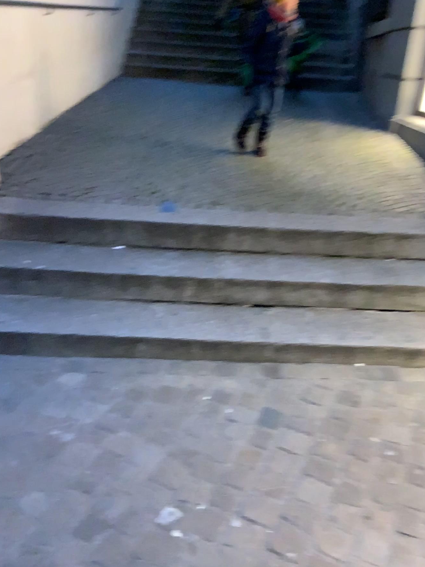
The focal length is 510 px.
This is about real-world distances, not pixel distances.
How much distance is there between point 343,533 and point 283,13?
11.0 feet

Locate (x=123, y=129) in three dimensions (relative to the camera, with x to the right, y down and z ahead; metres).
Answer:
(-0.73, -1.27, 4.24)

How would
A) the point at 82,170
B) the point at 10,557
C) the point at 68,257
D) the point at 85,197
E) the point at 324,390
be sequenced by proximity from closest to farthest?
the point at 10,557
the point at 324,390
the point at 68,257
the point at 85,197
the point at 82,170

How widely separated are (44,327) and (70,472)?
722mm

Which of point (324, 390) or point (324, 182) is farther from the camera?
point (324, 182)

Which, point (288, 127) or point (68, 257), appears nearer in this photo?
point (68, 257)

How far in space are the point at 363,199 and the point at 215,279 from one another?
1.19 metres

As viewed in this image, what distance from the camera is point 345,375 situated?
6.87ft

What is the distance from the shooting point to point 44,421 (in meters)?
1.78

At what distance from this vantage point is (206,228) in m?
2.55

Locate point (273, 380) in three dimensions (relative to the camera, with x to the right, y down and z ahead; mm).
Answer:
(243, 386, 2042)

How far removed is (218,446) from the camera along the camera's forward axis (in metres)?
1.70

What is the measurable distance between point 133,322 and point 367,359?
101 centimetres

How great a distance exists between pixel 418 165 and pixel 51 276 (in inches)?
108

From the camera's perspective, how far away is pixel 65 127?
13.6ft

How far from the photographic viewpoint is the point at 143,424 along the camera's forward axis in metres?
1.79

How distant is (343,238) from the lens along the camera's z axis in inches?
102

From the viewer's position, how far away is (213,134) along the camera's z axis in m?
4.33

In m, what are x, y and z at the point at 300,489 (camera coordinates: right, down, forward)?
(0.26, 0.62, 1.55)

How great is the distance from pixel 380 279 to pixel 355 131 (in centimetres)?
265

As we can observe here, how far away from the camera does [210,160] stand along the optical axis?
3588 mm

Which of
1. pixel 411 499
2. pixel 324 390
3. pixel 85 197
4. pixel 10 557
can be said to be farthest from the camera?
pixel 85 197

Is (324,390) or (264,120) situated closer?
(324,390)
